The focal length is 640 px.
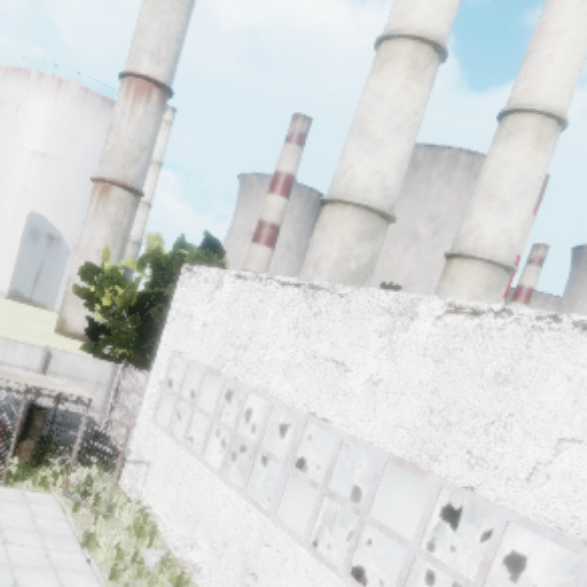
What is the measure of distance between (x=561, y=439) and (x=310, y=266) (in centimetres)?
1783

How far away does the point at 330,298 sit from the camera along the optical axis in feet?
47.3

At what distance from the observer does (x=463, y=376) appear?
1082 centimetres

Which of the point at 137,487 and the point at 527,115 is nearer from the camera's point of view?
the point at 137,487

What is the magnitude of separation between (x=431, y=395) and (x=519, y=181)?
21.0m

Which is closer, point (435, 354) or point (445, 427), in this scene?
point (445, 427)

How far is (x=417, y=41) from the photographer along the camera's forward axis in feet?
88.0

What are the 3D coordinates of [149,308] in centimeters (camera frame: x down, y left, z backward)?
(72, 624, -2737)

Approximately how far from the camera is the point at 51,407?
23302 millimetres

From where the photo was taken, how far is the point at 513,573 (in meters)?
14.8

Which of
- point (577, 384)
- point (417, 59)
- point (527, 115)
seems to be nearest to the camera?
point (577, 384)

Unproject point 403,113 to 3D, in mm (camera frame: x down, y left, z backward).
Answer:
(-6321, -3726, -26644)

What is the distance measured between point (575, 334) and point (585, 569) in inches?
122

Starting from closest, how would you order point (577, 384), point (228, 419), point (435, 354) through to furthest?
point (577, 384) → point (435, 354) → point (228, 419)

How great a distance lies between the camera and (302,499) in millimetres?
21061

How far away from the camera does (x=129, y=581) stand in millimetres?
12995

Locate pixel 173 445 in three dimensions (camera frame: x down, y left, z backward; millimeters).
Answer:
(4574, 3588, -18575)

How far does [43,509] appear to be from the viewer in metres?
16.5

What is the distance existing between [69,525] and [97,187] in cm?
5750

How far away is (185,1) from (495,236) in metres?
52.9

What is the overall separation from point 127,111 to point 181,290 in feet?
173

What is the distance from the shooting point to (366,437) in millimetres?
12089

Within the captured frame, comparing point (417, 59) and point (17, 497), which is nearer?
point (17, 497)
